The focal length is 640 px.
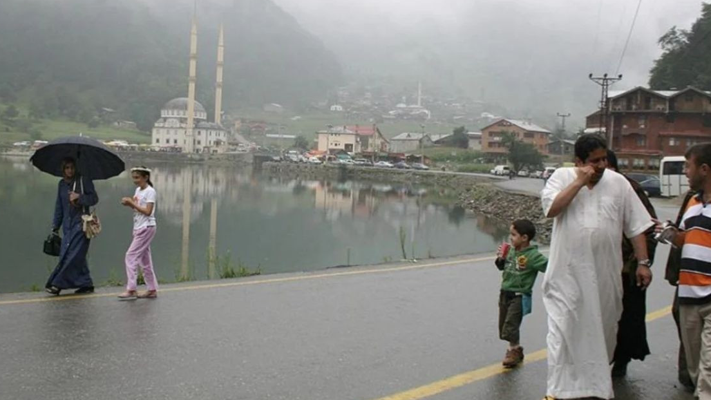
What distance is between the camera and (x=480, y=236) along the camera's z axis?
1042 inches

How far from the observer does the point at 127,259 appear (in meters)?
6.44

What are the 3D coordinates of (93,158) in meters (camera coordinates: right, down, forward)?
(-2.78, -0.44, 6.83)

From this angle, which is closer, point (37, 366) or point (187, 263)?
point (37, 366)

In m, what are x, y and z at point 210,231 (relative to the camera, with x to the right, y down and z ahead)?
(-5.90, 1.28, 26.04)

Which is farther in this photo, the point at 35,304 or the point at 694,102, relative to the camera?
the point at 694,102

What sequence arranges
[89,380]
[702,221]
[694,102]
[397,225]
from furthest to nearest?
[694,102], [397,225], [89,380], [702,221]

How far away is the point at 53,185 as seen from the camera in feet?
160

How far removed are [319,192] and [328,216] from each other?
831 inches

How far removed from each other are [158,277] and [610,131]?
48.5m

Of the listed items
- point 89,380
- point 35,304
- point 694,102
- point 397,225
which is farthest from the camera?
point 694,102

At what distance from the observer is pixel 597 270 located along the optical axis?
357 centimetres

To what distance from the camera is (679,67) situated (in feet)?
210

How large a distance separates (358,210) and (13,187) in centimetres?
2398

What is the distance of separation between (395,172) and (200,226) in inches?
1934

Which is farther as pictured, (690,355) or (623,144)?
(623,144)

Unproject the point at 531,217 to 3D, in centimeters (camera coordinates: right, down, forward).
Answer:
(777, 77, 2807)

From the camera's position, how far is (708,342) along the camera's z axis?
3.26 meters

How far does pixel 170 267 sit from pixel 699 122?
4828 cm

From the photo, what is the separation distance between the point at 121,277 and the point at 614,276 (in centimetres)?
1329

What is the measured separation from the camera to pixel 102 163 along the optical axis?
6.91 m

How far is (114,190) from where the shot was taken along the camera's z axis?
46.2 metres

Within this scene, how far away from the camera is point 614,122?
2205 inches
